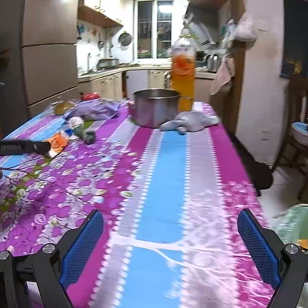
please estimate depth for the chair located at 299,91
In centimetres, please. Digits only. 115.0
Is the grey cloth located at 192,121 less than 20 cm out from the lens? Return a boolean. False
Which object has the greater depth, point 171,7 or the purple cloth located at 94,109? point 171,7
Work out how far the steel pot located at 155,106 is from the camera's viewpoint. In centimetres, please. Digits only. 47.1
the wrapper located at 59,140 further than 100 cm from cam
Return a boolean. False
